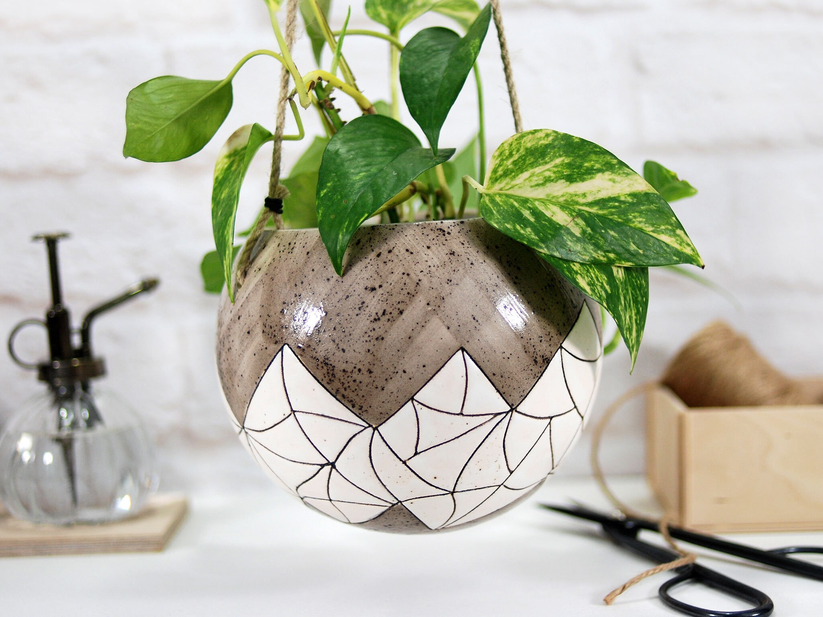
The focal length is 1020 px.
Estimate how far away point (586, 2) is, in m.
0.618
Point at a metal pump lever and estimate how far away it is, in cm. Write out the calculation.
Position in the image: (61, 328)
Endpoints: (56, 387), (67, 234)
Apparent span = √((67 - 56)² + (387 - 234)²) = 153 px
Actual span ≈ 8.5 cm
Depth = focal length · actual span / apparent span = 1020 · 8.5 / 153 = 56.7 cm
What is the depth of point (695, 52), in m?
0.624
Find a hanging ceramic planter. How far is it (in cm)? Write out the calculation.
Position in the image: (408, 373)
Endpoints: (220, 367), (596, 377)
Apparent span = √((596 - 220)² + (377 - 367)²) = 376 px
Actual span ≈ 14.5 cm
Depth = focal length · actual span / apparent span = 1020 · 14.5 / 376 = 39.3 cm
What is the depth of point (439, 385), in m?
0.384
